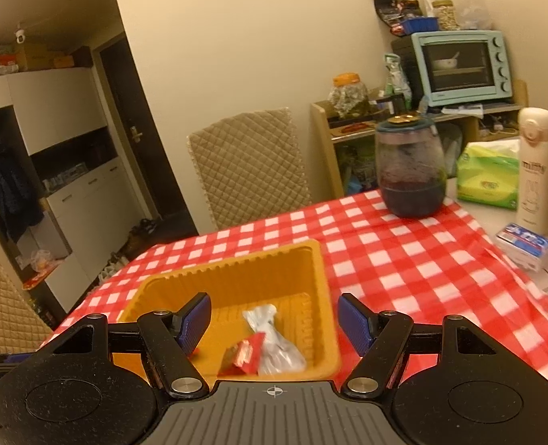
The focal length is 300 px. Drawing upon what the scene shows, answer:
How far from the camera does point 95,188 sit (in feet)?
7.911

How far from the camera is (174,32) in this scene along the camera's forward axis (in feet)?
3.753

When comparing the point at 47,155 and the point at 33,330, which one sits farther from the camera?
the point at 47,155

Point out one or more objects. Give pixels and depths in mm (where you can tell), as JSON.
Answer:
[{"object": "tray", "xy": [321, 294], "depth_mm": 292}, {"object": "small blue-white box", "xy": [524, 246], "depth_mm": 284}, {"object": "red snack", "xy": [243, 354], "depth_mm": 277}, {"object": "clear packet", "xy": [271, 334]}]

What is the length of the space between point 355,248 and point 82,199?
99.24 inches

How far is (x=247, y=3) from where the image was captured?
3.563 ft

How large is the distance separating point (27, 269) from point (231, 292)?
233.3 centimetres

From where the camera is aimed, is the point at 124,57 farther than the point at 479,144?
Yes

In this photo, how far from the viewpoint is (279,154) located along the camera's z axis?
3.791ft

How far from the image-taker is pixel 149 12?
3.592ft

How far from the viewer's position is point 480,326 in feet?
0.814

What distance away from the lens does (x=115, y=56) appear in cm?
255.4

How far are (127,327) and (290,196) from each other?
113.9 centimetres

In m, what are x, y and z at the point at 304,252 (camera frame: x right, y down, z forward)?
(0.040, 0.038, 0.385)

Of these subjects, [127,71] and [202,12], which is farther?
[127,71]

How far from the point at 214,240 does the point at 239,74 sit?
92.0cm

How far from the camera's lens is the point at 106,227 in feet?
8.092

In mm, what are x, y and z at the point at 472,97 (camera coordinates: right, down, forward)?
(778, -495, 916)
